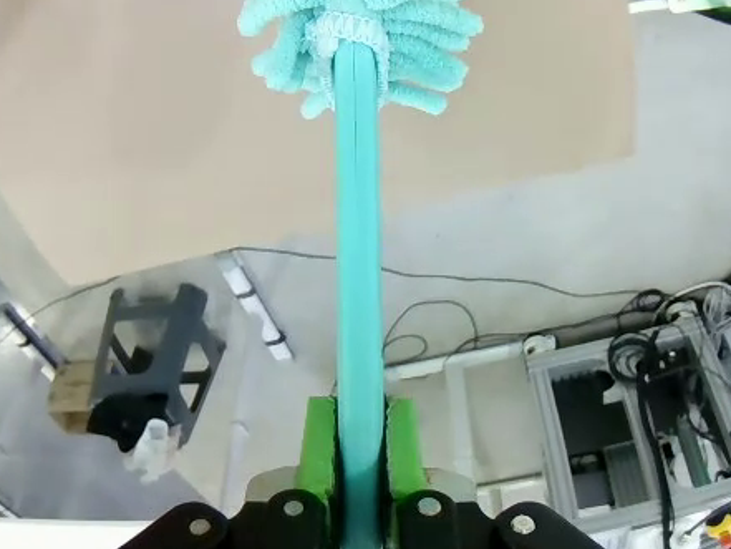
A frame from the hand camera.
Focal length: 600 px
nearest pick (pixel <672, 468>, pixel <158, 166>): pixel <158, 166>
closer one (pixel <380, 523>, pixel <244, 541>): pixel <244, 541>
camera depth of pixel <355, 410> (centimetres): 12.8
